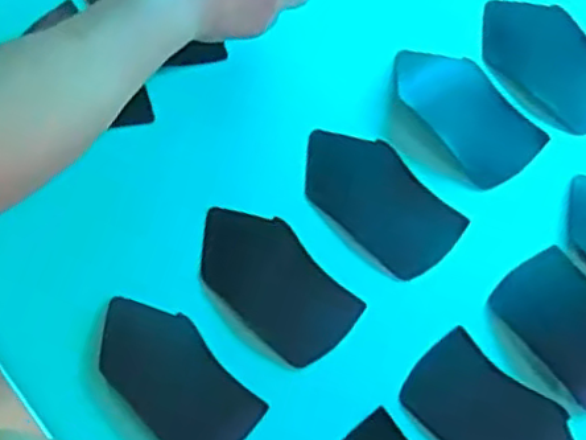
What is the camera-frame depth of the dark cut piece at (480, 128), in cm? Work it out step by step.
Edges: (400, 52), (521, 171)
True size across the line of sight: about 13.3 cm
Apparent size = sqrt((521 - 400)^2 + (171 - 52)^2) = 170 px
Focal length: about 820 px
Distance from the camera = focal length * true size / apparent size = 820 * 13.3 / 170 = 64.2 cm
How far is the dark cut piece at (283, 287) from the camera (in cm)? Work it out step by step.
Edges: (206, 214), (336, 346)
True size across the line of sight: about 13.5 cm
Apparent size = sqrt((336 - 206)^2 + (346 - 214)^2) = 185 px
Distance from the camera = focal length * true size / apparent size = 820 * 13.5 / 185 = 59.8 cm
